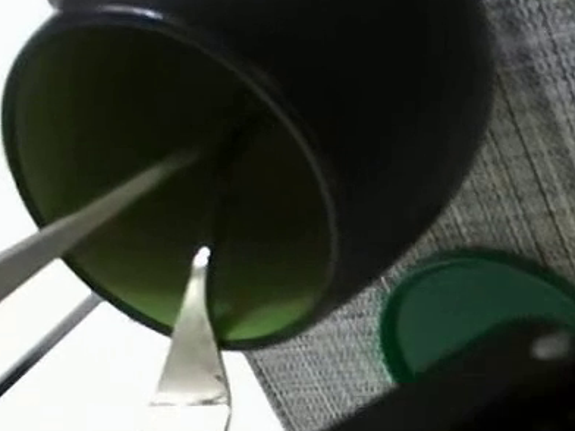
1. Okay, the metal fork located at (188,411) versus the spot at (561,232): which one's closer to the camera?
metal fork located at (188,411)
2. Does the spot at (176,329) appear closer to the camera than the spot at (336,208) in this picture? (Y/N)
N.
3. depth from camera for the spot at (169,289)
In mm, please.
281
